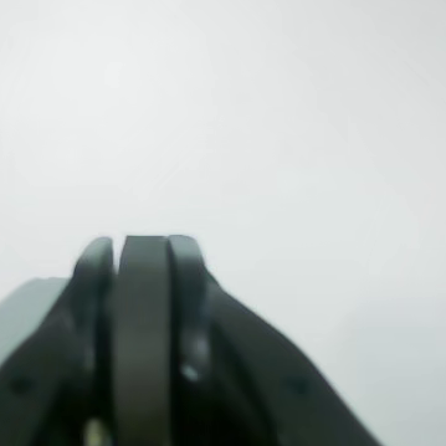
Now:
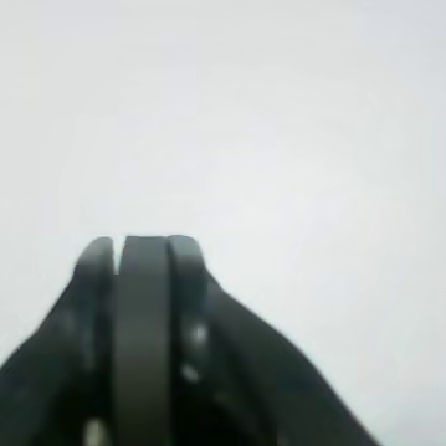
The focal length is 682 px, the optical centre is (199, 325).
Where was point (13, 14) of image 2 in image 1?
out of view
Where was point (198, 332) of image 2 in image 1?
on the gripper
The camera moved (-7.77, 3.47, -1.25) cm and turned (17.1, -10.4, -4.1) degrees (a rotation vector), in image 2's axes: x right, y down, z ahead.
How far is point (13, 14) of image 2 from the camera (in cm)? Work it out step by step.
Same point in image 1: out of view, so can't triangulate
Estimated depth ≈ 18.8 cm
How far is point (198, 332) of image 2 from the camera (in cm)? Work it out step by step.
Same point in image 1: it moves with the camera, so can't triangulate
Estimated depth ≈ 9.4 cm
